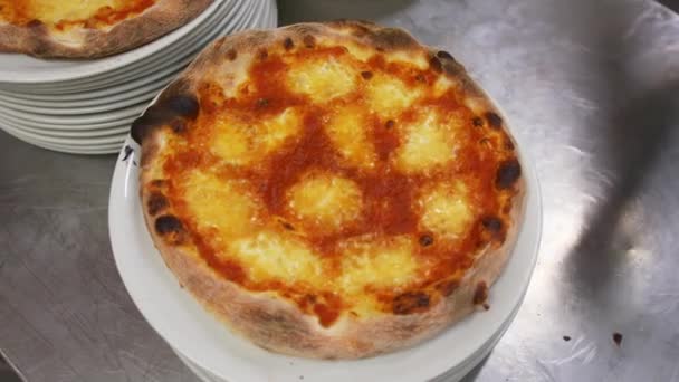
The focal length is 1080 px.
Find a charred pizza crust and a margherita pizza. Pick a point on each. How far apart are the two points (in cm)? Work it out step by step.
Charred pizza crust: at (283, 313), depth: about 75.6 cm
Margherita pizza: at (330, 189), depth: about 84.2 cm
Difference across the image: about 9.3 cm
Depth difference = 84.2 - 75.6 = 8.6 cm
Straight-line distance = sqrt(difference across the image^2 + depth difference^2) = sqrt(9.3^2 + 8.6^2) = 12.7 cm
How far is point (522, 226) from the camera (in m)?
0.821
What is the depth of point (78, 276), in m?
0.946
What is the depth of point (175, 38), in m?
0.914
